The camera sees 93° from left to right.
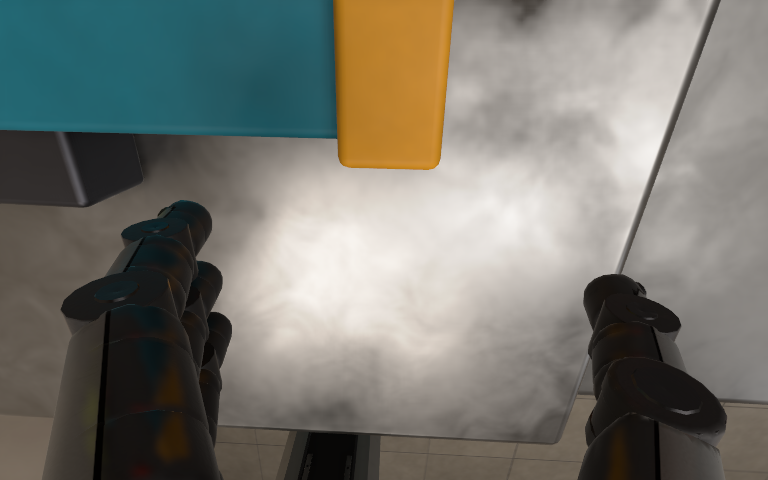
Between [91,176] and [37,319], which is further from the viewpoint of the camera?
[37,319]

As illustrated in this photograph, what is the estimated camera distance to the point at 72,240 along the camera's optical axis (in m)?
0.273

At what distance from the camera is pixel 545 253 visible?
26.6cm

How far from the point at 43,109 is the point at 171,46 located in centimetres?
6.5

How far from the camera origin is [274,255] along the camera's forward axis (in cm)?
27.3

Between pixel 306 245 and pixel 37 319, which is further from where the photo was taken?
pixel 37 319

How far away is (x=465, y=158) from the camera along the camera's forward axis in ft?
0.785

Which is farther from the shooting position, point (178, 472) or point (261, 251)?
point (261, 251)

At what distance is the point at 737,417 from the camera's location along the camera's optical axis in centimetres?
154.8

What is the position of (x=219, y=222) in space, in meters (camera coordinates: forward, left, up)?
(0.263, 0.119, 0.013)

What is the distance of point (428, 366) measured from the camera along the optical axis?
0.315 m

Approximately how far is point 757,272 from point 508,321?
0.821 feet

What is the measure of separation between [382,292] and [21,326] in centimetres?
31.0

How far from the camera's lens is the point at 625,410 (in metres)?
0.077

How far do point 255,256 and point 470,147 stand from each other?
0.174 metres

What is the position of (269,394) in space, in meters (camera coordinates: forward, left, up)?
(0.334, 0.105, -0.142)

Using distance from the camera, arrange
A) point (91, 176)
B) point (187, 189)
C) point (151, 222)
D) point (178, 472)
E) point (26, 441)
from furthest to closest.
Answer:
point (26, 441), point (187, 189), point (91, 176), point (151, 222), point (178, 472)

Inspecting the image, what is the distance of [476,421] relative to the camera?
34.1cm

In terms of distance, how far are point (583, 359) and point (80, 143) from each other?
15.05 inches

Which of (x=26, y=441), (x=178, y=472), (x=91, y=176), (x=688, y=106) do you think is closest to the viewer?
(x=178, y=472)

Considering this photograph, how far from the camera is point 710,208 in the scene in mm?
311

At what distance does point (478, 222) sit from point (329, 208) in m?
0.106

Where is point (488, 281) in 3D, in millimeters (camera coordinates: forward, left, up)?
(278, -80, -32)
